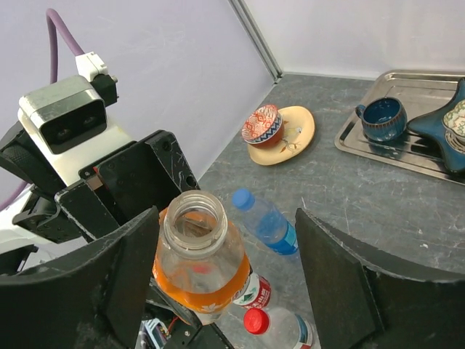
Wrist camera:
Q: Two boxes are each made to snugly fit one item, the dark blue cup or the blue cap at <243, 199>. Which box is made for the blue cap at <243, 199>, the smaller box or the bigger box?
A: the smaller box
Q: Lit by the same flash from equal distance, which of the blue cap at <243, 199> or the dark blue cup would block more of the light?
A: the dark blue cup
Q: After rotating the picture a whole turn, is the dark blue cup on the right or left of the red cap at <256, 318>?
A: right
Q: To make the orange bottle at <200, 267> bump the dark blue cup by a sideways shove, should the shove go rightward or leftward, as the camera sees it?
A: rightward
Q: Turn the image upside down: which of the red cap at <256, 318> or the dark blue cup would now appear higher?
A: the red cap
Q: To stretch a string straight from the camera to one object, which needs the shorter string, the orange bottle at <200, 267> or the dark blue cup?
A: the orange bottle
